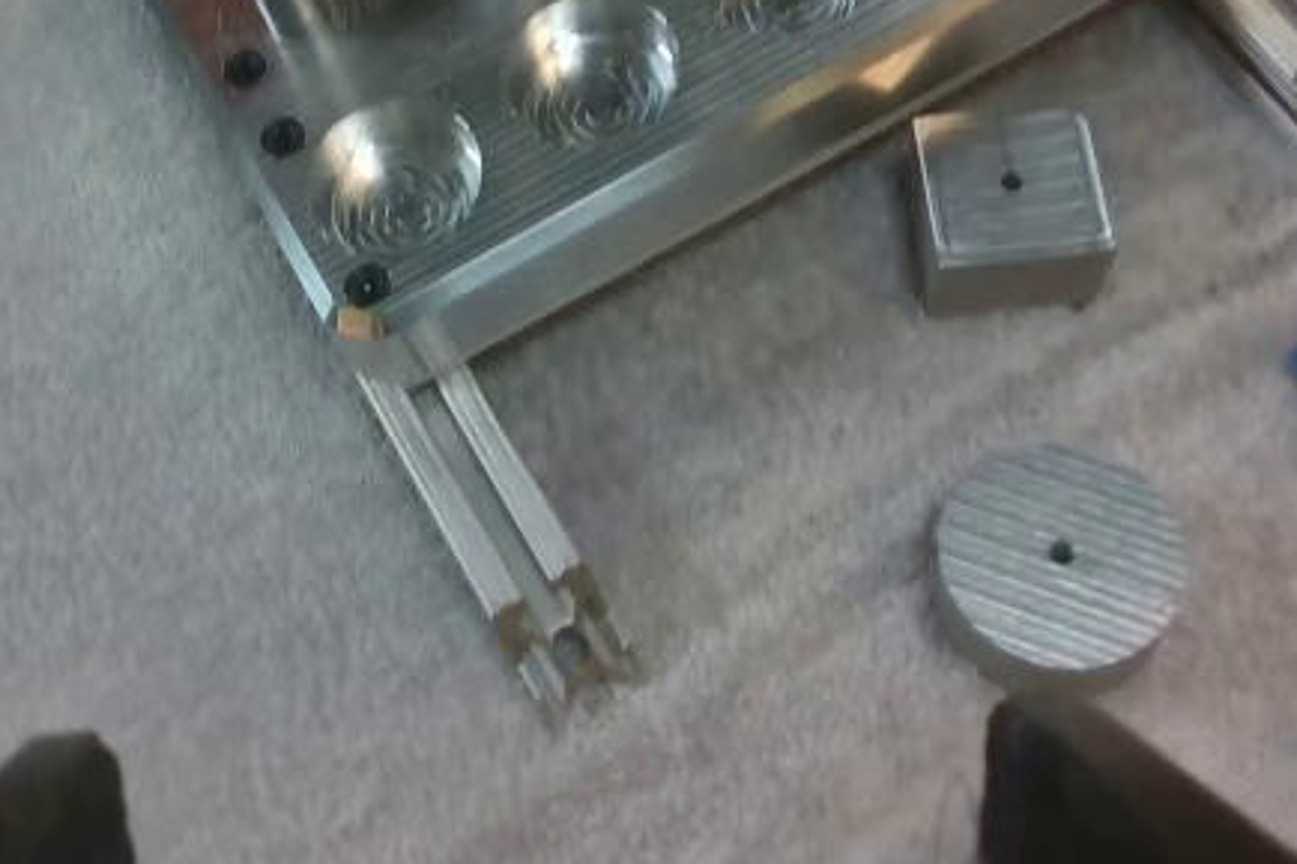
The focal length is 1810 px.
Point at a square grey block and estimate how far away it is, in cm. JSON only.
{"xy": [1005, 186], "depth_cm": 42.0}
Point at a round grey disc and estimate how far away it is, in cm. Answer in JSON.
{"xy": [1059, 545], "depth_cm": 38.4}
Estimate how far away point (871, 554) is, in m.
0.417
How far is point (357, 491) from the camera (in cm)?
44.6
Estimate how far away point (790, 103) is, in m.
0.412
